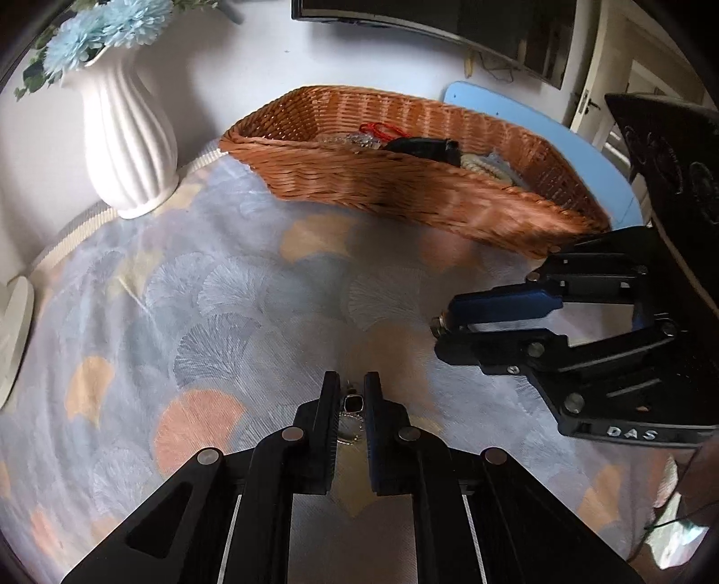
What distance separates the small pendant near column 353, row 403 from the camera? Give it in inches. 4.8 inches
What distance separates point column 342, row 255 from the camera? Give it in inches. 7.0 inches
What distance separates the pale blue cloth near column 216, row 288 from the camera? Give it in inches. 6.3 inches
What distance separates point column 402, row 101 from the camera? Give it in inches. 9.3 inches
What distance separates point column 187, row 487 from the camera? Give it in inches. 2.0 inches
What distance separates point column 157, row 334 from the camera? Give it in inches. 5.4 inches
